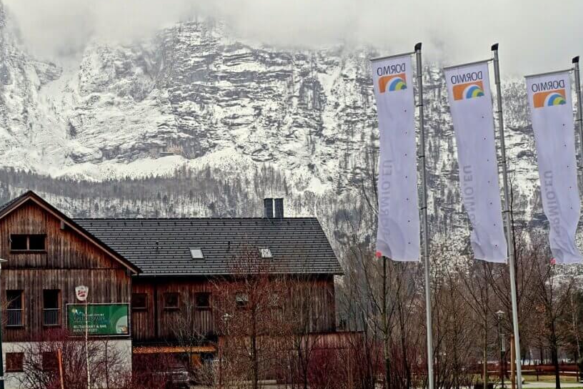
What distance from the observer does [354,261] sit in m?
65.7

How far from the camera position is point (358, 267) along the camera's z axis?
65.2m

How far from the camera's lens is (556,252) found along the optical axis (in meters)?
31.7

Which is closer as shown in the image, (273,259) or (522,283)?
(522,283)

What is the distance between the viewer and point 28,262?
5430cm

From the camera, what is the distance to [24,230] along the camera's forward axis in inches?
2134

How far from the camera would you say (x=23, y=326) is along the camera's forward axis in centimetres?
5369

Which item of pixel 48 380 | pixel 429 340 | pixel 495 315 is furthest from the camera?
pixel 495 315

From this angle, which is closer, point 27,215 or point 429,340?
point 429,340

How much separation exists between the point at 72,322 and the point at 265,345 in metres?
13.9

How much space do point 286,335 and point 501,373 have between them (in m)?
13.4

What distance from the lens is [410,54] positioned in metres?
31.8

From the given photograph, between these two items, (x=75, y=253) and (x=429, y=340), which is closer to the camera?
(x=429, y=340)

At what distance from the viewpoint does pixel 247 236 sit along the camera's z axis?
6461 centimetres

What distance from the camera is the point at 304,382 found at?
43.2m

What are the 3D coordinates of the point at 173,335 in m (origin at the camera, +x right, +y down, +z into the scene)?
(-6.57, 7.84, 60.56)

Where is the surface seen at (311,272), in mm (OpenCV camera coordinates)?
(1134, 4359, 60810)

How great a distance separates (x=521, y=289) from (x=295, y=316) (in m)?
9.88

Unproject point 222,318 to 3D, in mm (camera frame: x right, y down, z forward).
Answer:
(-2832, 5092, 44807)

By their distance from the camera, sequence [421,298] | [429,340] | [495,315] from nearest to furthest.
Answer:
[429,340] → [495,315] → [421,298]

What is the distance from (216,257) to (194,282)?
7.12 ft

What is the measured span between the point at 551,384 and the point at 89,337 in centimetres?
2361

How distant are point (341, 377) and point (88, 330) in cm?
1615
